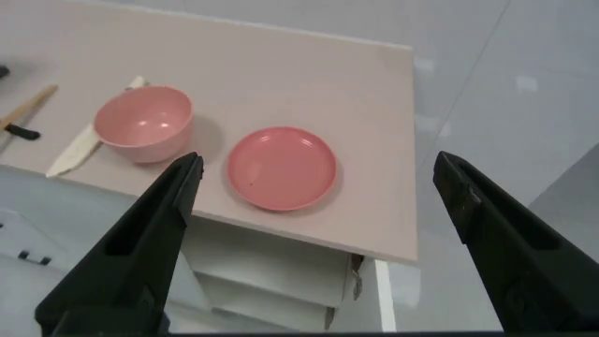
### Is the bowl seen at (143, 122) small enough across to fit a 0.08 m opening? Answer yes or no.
no

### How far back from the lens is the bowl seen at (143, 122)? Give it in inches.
20.8 in from the camera.

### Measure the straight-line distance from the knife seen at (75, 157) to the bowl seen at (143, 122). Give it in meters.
Somewhere around 0.118 m.

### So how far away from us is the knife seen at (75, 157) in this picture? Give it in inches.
Its depth is about 19.4 in.

